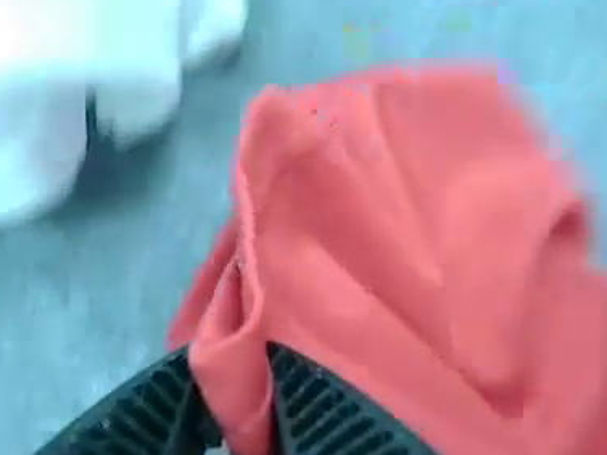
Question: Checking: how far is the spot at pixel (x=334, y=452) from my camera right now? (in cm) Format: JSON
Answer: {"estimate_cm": 10.0}

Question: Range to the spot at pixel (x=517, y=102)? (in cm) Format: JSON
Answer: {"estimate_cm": 26.0}

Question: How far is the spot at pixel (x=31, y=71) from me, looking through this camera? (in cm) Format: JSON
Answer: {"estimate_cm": 16.7}

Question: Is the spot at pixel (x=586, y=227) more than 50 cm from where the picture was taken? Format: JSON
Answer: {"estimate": false}

